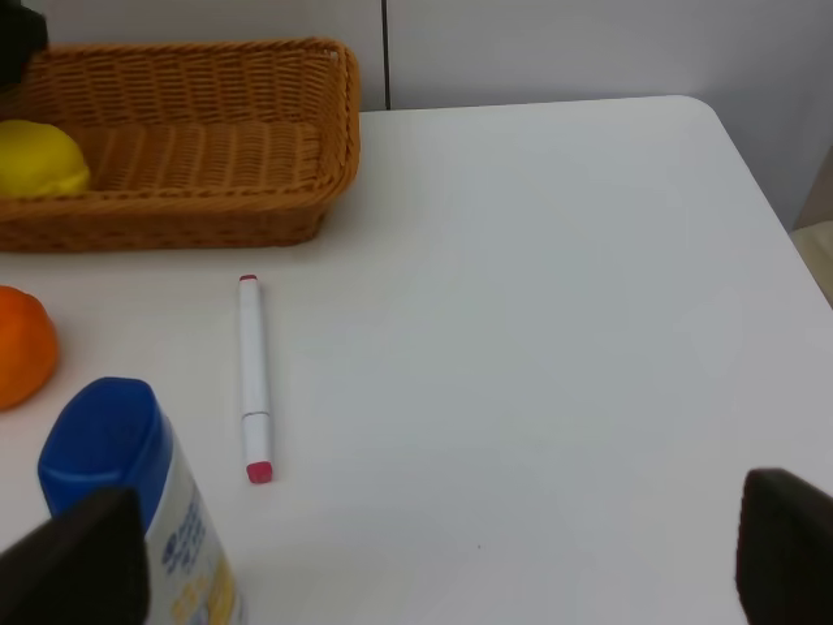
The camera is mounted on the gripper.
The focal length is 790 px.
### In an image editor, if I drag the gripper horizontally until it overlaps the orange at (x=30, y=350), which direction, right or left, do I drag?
left

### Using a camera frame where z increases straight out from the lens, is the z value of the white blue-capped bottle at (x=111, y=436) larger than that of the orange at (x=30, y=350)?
no

